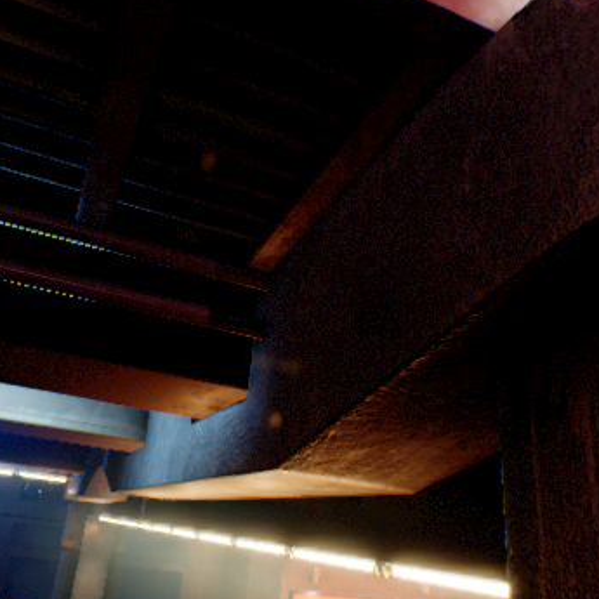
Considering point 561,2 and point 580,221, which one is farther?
point 561,2

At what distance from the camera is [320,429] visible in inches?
159

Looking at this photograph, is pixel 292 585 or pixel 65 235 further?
pixel 292 585

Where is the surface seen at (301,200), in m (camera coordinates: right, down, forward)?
(-0.01, -0.85, 4.86)

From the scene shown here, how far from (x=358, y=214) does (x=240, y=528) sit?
6.36m

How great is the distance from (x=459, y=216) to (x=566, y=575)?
184 cm

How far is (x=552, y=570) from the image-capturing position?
2755mm

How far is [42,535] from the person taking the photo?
1430 inches

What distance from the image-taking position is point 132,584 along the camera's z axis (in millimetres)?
40381

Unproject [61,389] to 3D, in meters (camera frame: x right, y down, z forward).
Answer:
(-2.93, 1.11, 6.52)

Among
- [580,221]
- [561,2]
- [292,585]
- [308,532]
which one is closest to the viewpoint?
[580,221]

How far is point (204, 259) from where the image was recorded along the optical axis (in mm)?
5520

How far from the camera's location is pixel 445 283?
3.14 m

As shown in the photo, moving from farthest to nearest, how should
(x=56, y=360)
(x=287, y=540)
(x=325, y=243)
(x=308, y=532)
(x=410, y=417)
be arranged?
1. (x=287, y=540)
2. (x=308, y=532)
3. (x=56, y=360)
4. (x=325, y=243)
5. (x=410, y=417)

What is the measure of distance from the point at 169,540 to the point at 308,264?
40.6 meters

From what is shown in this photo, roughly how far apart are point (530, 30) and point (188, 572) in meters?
29.0

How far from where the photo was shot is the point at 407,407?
12.4ft

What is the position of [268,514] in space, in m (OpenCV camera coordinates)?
(-0.49, 3.12, 7.95)

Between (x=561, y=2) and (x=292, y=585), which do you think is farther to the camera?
(x=292, y=585)

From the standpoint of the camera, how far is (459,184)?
3252 millimetres

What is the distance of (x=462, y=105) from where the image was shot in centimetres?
342

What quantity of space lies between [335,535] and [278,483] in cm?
100

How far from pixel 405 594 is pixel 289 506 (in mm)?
15057
